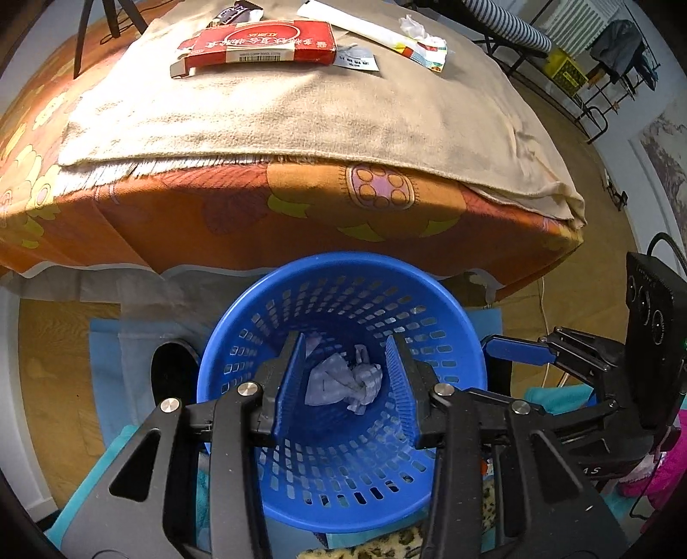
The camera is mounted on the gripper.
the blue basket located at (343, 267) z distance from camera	21.5 centimetres
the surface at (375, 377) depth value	38.1 centimetres
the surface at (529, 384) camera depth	55.1 centimetres
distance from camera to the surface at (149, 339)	35.5 centimetres
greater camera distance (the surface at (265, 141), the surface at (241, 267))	The surface at (241, 267)
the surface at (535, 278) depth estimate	41.0 centimetres
